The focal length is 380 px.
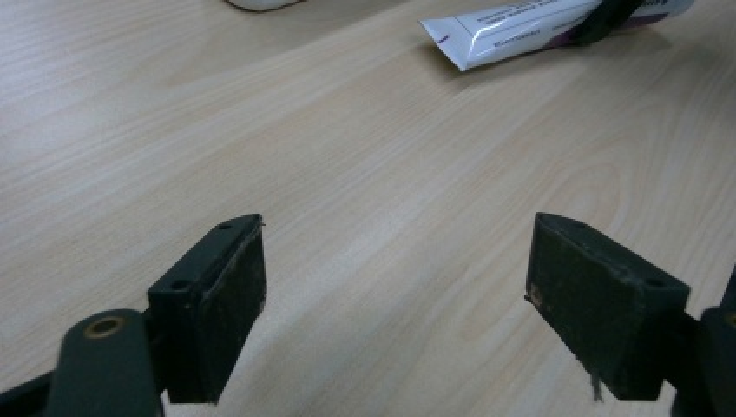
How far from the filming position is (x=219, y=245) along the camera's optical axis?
0.08m

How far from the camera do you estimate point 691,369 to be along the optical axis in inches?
2.33

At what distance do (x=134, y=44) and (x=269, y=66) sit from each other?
0.07m

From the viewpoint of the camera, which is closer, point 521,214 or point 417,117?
point 521,214

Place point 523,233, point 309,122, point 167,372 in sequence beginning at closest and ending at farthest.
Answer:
1. point 167,372
2. point 523,233
3. point 309,122

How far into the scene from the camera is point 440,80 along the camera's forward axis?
21.5 centimetres

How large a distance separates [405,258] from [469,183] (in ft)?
0.17

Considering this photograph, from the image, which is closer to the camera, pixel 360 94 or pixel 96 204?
pixel 96 204

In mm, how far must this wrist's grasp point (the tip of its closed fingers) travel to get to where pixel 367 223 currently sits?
41

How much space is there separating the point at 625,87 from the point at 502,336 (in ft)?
0.64

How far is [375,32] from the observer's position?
9.27 inches

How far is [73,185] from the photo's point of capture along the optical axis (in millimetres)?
146

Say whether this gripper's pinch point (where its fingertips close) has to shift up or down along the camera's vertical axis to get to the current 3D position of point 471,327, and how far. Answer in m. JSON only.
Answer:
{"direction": "down", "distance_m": 0.035}

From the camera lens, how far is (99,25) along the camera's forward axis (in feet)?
0.67

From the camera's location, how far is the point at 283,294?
0.13m

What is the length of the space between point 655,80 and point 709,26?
0.394 feet

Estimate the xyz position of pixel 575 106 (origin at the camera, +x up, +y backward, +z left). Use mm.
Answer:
(59, -217, -120)

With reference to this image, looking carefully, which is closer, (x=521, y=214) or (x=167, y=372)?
(x=167, y=372)

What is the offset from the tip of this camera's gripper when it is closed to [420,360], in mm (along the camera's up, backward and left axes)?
(-43, -11, -8)

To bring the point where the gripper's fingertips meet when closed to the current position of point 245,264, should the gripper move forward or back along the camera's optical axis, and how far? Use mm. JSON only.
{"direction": "back", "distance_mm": 29}

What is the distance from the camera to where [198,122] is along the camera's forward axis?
0.17 m

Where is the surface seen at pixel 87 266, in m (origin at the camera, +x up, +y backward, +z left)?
(-0.020, -0.128, 0.096)

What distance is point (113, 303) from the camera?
0.12m

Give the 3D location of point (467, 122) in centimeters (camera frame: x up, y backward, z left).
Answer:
(4.5, -19.7, -5.2)

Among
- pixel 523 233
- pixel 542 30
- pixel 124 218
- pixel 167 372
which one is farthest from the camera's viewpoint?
pixel 542 30

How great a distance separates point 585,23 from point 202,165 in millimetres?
232

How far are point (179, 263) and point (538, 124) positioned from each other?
0.19 metres
